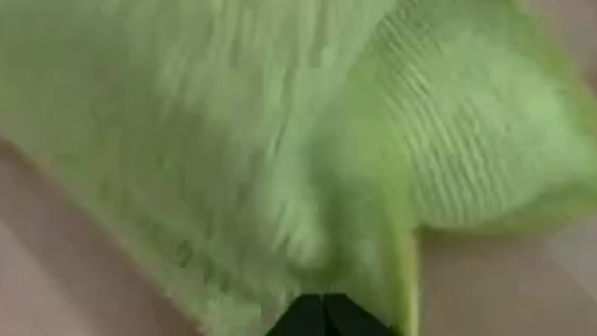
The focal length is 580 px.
camera-to-surface at (65, 8) distance (centimetres): 13.4
camera-to-surface at (174, 299) distance (centimetres): 13.1
camera-to-surface at (67, 281) distance (centimetres): 13.5
